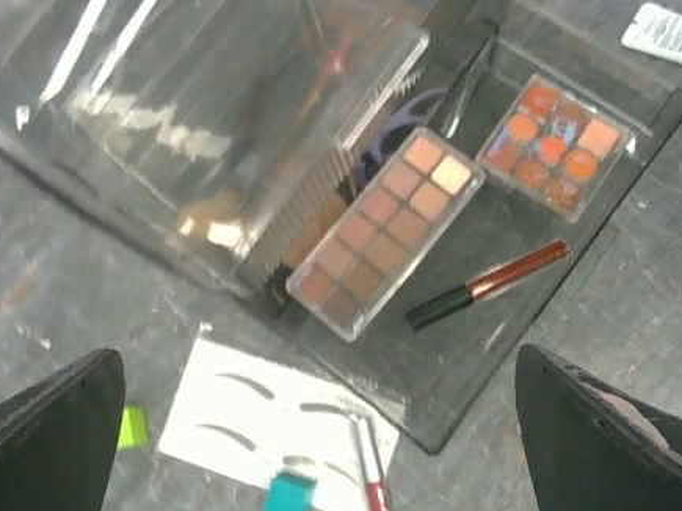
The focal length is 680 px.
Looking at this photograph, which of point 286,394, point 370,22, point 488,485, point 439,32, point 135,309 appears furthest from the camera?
point 135,309

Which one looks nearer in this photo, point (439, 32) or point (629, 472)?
point (629, 472)

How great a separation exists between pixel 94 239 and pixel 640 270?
0.384 m

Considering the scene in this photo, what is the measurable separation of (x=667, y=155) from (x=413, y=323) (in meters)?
0.217

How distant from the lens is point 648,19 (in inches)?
18.98

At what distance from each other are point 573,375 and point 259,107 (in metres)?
0.195

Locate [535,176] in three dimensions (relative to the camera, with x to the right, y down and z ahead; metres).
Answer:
(0.115, -0.047, 0.407)

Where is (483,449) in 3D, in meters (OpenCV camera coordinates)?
(0.091, 0.123, 0.429)

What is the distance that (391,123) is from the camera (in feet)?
1.527

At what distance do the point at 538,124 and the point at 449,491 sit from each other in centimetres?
23.4

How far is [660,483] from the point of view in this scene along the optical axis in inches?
3.34

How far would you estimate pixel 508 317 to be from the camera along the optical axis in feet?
1.457

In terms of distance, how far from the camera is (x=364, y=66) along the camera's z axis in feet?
1.042

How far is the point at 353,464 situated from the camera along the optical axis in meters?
0.436

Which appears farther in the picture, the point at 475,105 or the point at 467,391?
the point at 475,105

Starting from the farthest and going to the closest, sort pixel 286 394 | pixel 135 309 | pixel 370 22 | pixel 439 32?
pixel 135 309, pixel 286 394, pixel 439 32, pixel 370 22

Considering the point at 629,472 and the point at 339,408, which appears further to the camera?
the point at 339,408

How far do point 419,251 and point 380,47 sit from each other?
12.8 cm

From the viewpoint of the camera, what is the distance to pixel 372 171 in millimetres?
456

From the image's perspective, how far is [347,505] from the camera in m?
0.430

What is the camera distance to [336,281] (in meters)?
0.403

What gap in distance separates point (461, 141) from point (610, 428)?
0.382 meters

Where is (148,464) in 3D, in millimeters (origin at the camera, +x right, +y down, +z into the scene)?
(-132, 143, 454)
